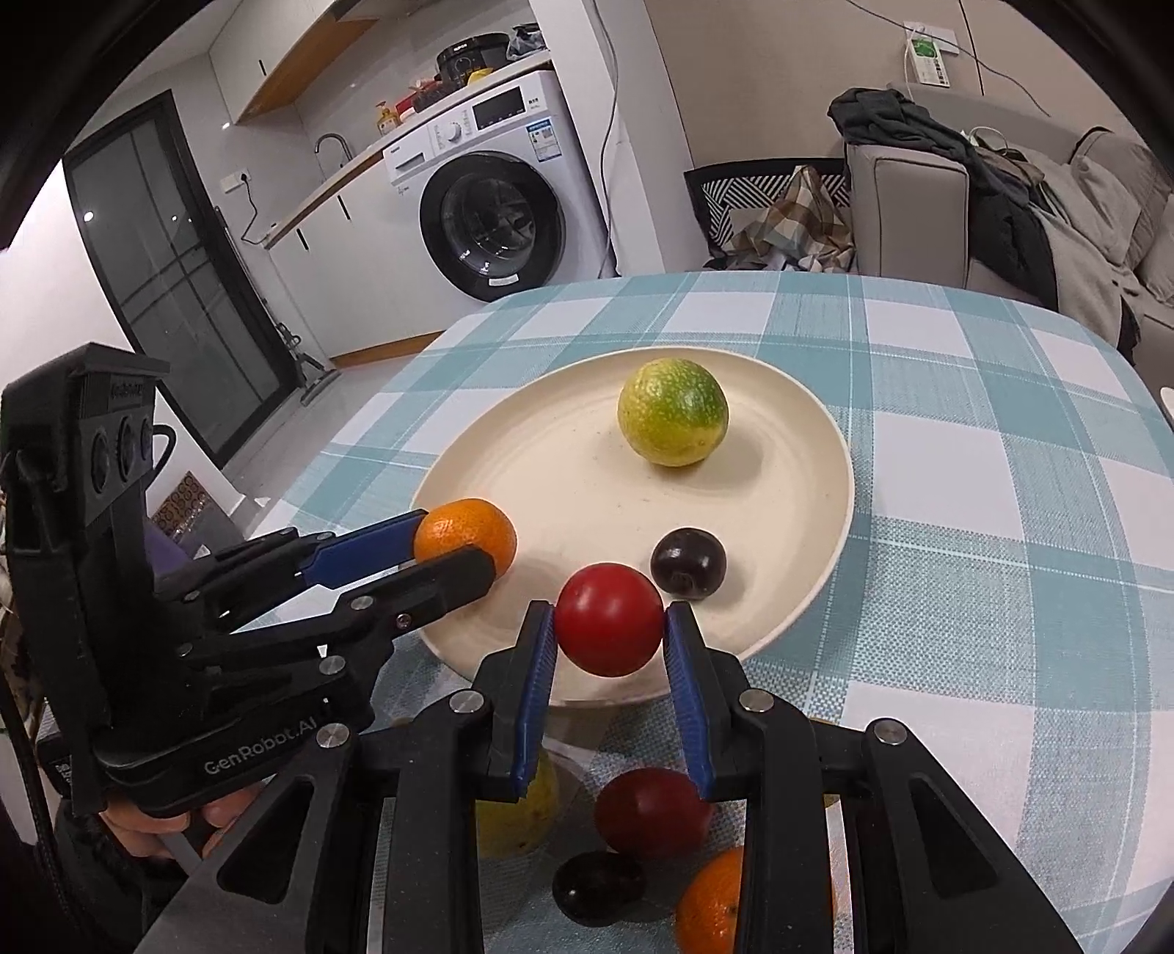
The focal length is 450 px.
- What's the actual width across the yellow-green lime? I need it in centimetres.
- approximately 4.7 cm
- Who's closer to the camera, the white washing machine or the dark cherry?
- the dark cherry
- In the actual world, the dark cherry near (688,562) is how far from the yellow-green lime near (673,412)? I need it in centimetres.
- approximately 6.2 cm
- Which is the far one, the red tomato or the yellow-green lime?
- the yellow-green lime
